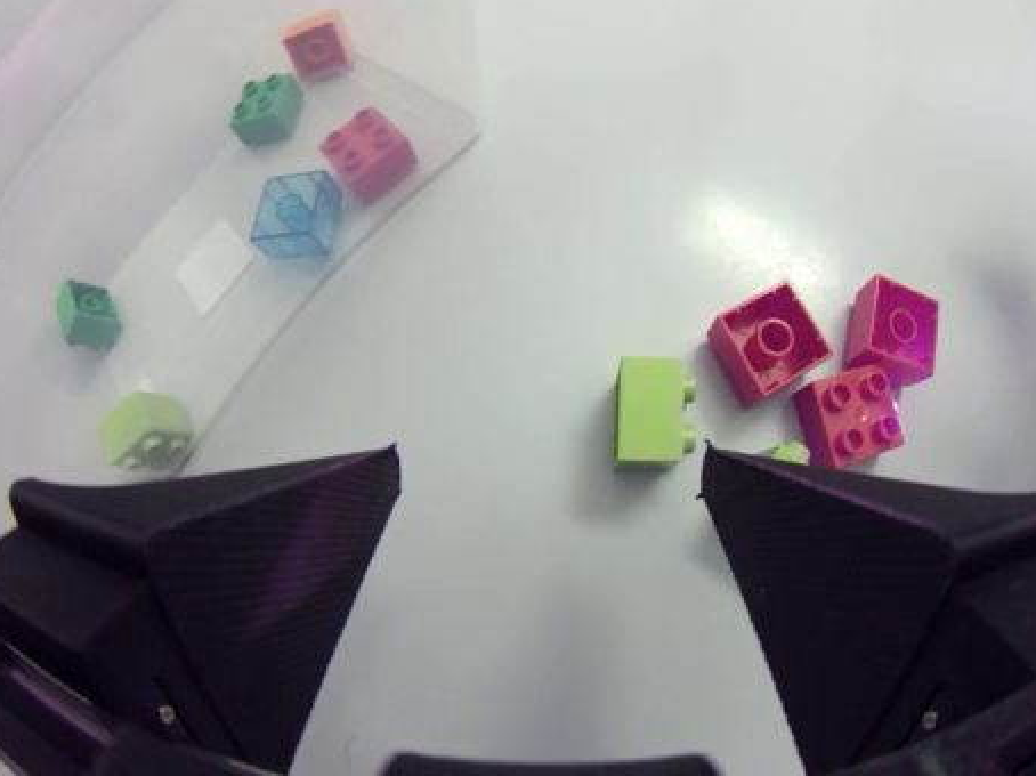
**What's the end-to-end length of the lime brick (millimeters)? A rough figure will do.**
About 33 millimeters

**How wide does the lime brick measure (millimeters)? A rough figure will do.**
About 21 millimeters

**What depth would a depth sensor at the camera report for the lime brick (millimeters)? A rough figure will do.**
About 148 millimeters

